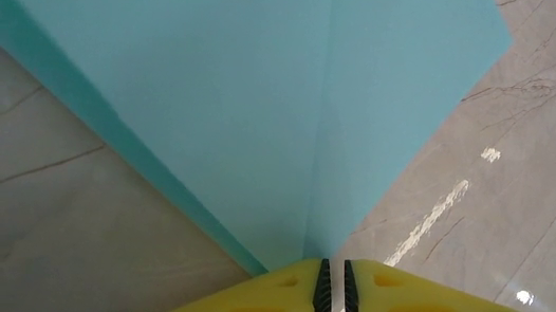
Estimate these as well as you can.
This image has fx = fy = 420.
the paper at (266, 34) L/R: left
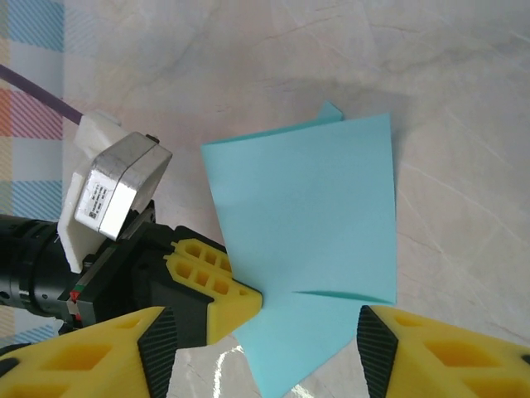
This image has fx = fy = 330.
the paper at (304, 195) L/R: right
